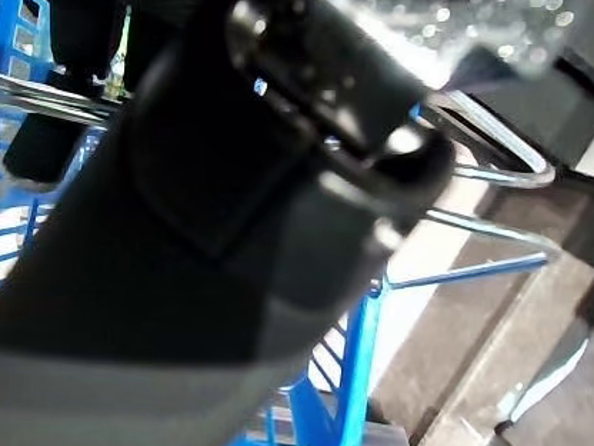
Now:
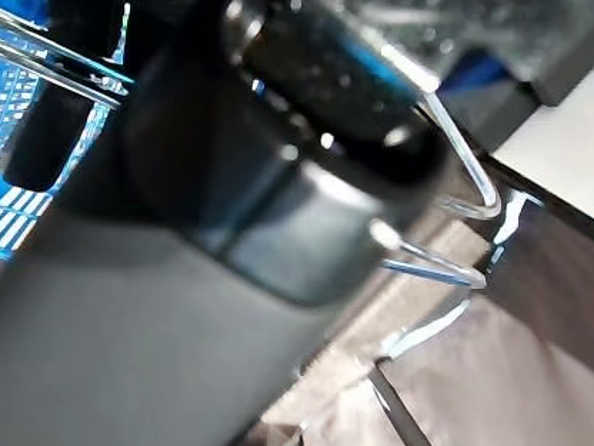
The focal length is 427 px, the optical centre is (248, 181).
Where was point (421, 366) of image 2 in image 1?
[552, 427]
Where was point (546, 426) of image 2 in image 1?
out of view
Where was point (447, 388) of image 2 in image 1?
out of view
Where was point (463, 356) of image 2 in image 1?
out of view
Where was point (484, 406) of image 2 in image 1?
out of view
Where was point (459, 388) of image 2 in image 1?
out of view
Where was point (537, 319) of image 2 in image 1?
out of view
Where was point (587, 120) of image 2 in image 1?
out of view
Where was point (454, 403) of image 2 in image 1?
out of view
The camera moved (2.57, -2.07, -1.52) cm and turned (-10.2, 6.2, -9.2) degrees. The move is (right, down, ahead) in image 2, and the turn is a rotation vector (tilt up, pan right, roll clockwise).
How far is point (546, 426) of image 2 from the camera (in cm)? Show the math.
Match in image 1: out of view, so can't triangulate
Depth by eye: about 71.6 cm
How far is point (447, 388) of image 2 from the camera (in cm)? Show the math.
Match in image 1: out of view, so can't triangulate
Depth by eye: about 82.8 cm
